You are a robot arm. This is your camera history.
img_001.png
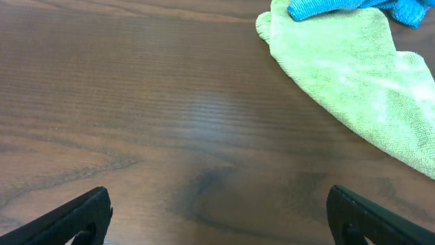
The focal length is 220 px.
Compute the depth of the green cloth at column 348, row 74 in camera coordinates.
224 millimeters
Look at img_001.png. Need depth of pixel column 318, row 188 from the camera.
186 millimeters
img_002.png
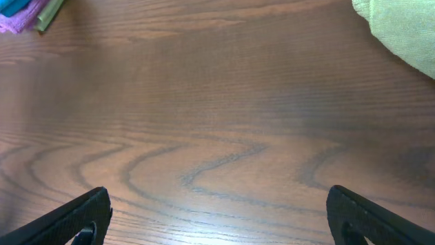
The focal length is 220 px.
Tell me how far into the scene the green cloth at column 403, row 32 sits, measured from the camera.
227 millimeters
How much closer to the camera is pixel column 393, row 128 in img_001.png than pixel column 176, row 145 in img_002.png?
105 millimeters
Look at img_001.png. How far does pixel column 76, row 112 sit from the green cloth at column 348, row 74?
264 millimeters
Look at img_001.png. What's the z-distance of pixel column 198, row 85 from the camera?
226 millimeters
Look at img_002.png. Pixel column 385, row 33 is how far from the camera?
236 millimeters
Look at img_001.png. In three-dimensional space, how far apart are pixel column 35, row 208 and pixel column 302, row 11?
302 millimeters
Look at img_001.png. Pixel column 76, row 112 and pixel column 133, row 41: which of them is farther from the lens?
pixel column 133, row 41
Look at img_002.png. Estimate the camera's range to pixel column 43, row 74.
434 millimeters
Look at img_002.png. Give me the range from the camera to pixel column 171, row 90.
324 millimeters
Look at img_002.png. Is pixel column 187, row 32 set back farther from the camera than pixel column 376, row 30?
yes
